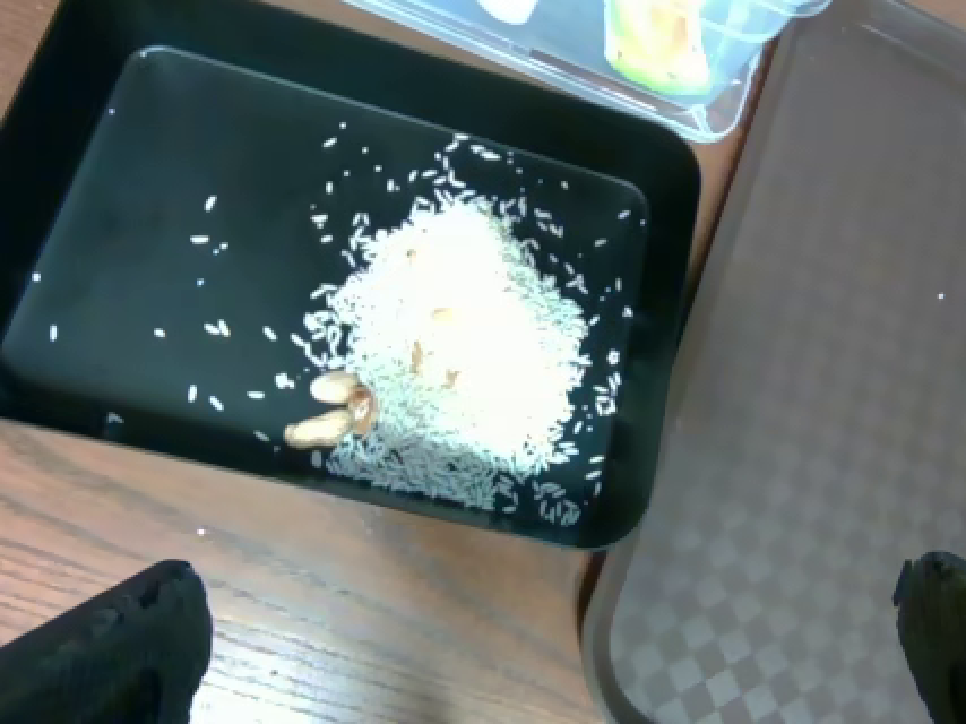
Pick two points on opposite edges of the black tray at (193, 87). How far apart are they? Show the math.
Physical size ≈ 18.9 cm
Edges: (260, 474), (362, 36)
Size in the image = √((362 − 260)² + (474 − 36)²) = 450 px
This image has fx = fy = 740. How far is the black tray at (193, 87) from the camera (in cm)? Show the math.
Depth = focal length × physical size ÷ size in the image = 740 × 18.9 ÷ 450 = 31.1 cm
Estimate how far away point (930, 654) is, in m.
0.090
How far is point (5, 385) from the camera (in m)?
0.283
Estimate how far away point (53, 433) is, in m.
0.285
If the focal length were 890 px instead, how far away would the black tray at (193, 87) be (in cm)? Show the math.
Depth = focal length × physical size ÷ size in the image = 890 × 18.9 ÷ 450 = 37.4 cm
